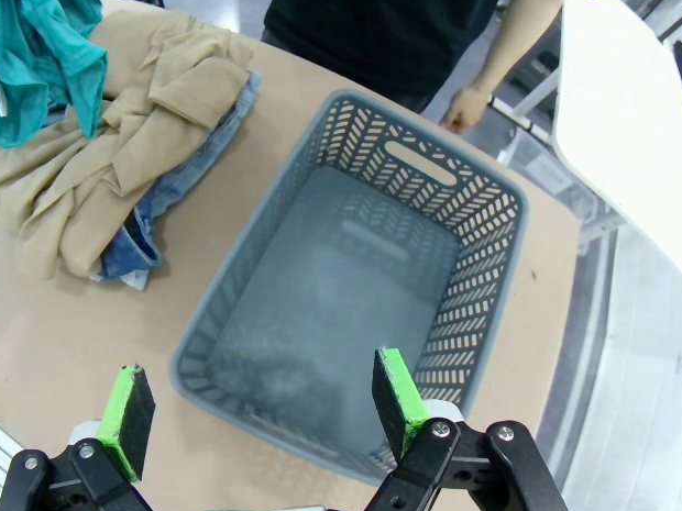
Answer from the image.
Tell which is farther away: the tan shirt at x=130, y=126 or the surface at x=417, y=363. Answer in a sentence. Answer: Depth comparison of the tan shirt at x=130, y=126 and the surface at x=417, y=363: the farther is the surface at x=417, y=363.
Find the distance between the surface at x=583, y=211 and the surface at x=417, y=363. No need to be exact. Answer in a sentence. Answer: As the crow flies, the surface at x=583, y=211 to the surface at x=417, y=363 is 1704 mm.
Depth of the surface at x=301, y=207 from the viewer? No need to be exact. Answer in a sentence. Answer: The estimated depth of the surface at x=301, y=207 from the camera is 442 mm.
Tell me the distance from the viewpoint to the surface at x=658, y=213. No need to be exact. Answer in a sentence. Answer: The camera's distance to the surface at x=658, y=213 comes out to 646 mm.
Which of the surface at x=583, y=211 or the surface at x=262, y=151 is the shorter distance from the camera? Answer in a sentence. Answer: Between the surface at x=583, y=211 and the surface at x=262, y=151, the lens is nearest to the surface at x=262, y=151.
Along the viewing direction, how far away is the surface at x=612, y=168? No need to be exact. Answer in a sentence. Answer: From where the picture was taken, the surface at x=612, y=168 is about 636 mm away.
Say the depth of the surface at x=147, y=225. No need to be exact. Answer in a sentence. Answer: Looking through the camera, the surface at x=147, y=225 is about 334 mm away.
